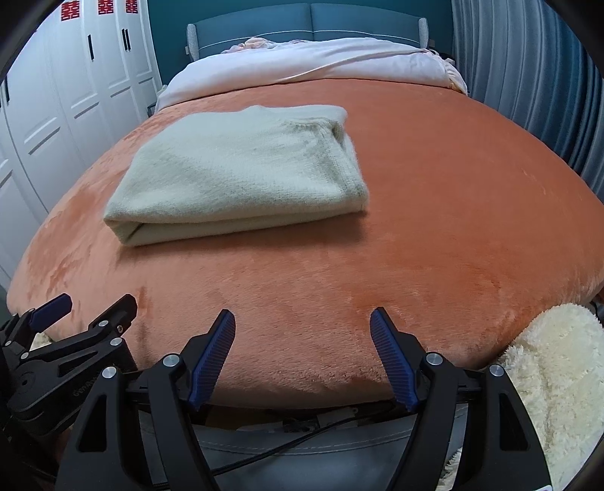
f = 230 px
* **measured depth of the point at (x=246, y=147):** 19 centimeters.
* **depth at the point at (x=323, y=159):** 17 centimeters.
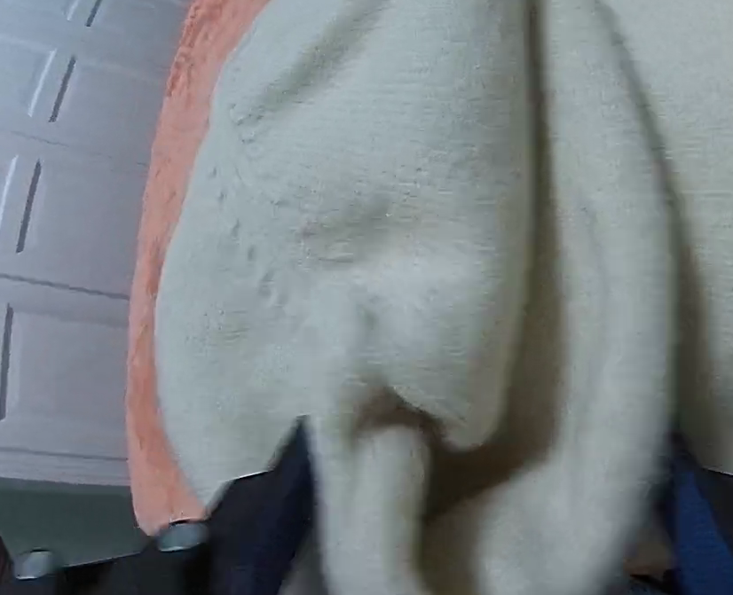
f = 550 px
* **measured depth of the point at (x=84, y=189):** 132 centimeters.
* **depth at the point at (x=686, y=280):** 11 centimeters.
